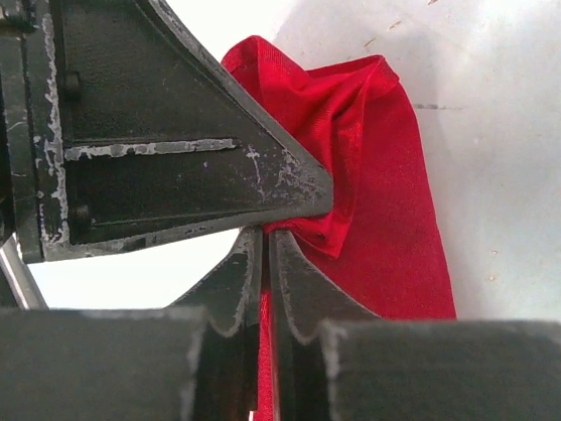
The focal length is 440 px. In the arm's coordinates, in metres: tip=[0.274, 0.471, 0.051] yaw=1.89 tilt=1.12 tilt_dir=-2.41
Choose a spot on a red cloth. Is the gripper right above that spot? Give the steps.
Red cloth: at (339, 104)
Going straight down, the gripper lands at: (265, 228)
Offset right in the image ≈ 0.027 m
Offset up in the image ≈ 0.040 m
Image right, in the arm's axes = (cos(yaw), sin(yaw)) = (cos(1.89), sin(1.89)) = (-0.314, 0.949)
Image up, in the arm's axes = (-sin(yaw), cos(yaw)) = (-0.949, -0.314)
Move = offset right · image right + offset up · image up = 0.027 · (-0.314, 0.949) + 0.040 · (-0.949, -0.314) = (-0.046, 0.013) m
Target = tip + move = (0.274, 0.471) + (-0.046, 0.013) = (0.228, 0.484) m
Length of the move = √((-0.046)² + 0.013²) = 0.048 m
Lined up (within 0.02 m)? 0.048 ≥ 0.02, so no
